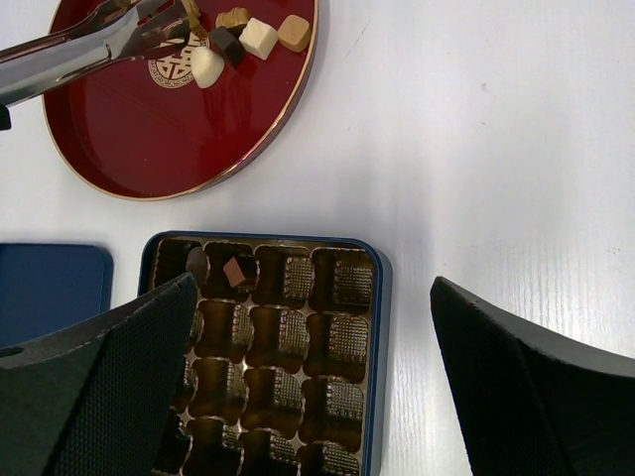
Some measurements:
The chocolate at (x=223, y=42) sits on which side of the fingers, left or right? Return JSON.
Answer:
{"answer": "left"}
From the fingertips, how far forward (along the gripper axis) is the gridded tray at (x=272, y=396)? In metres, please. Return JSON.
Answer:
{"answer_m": 0.016}
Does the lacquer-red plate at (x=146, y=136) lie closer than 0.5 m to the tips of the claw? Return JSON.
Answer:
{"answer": true}
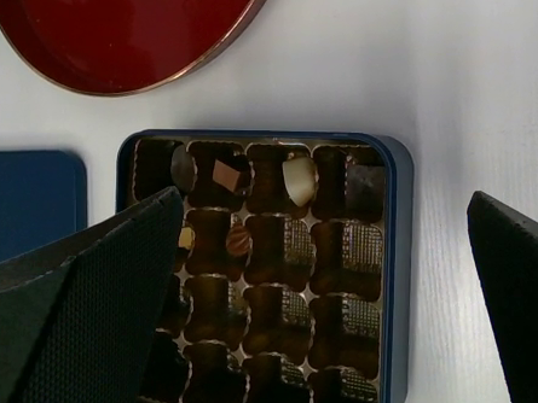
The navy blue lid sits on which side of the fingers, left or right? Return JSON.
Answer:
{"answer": "left"}
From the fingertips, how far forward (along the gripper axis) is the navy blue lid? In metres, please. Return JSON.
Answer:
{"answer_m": 0.145}
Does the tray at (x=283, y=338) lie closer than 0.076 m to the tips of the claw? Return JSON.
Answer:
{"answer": false}
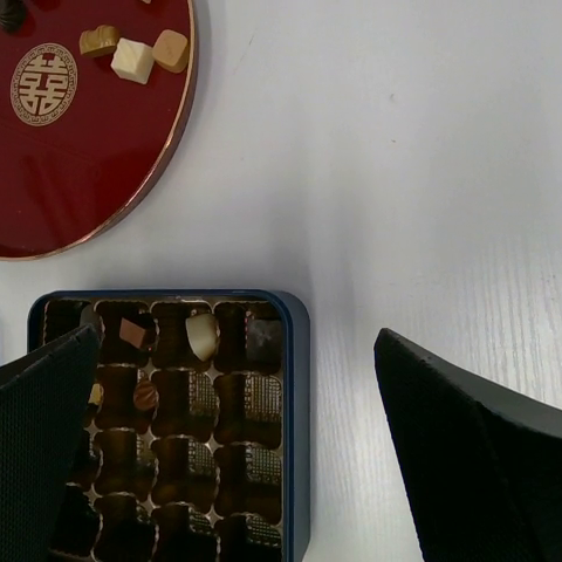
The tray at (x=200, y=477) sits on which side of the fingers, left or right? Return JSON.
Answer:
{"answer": "left"}
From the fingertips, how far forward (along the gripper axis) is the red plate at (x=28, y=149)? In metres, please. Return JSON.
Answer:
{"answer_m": 0.250}
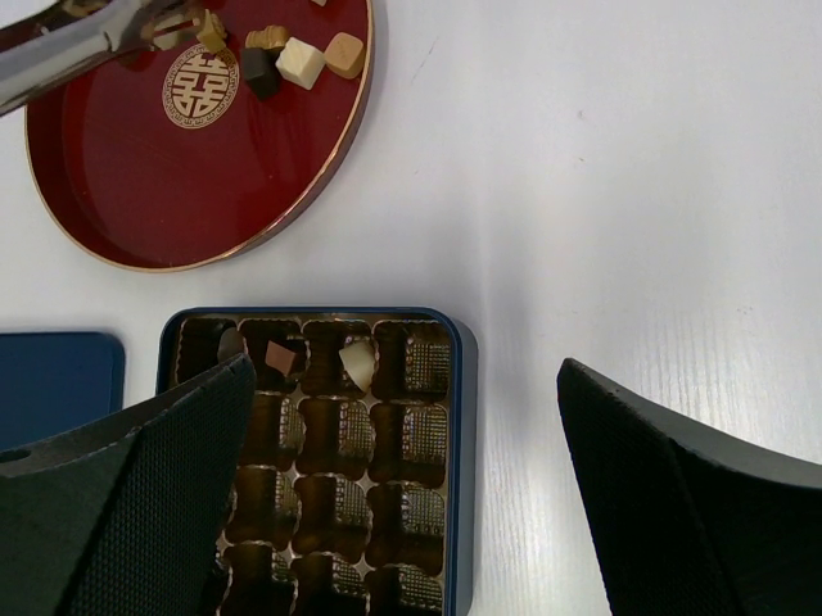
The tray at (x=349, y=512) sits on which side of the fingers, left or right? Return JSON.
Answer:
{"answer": "left"}
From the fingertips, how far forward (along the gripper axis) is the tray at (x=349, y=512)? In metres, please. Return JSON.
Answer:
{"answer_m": 0.018}
